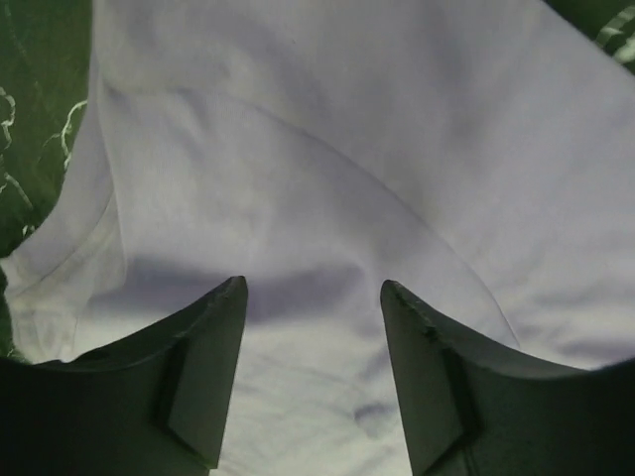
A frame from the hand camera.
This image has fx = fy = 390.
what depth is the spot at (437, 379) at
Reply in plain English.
The depth is 0.087m.

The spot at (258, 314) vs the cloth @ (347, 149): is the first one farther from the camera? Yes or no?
Yes

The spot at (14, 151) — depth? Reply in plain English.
Its depth is about 0.158m.

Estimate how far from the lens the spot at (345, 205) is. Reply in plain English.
0.165m from the camera.

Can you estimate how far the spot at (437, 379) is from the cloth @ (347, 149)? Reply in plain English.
Roughly 0.097m in a straight line.

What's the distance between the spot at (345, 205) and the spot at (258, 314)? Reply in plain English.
Roughly 0.075m.

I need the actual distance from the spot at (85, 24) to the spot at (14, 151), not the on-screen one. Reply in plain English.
Just about 0.063m.

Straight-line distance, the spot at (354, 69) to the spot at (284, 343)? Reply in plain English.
Roughly 0.140m in a straight line.

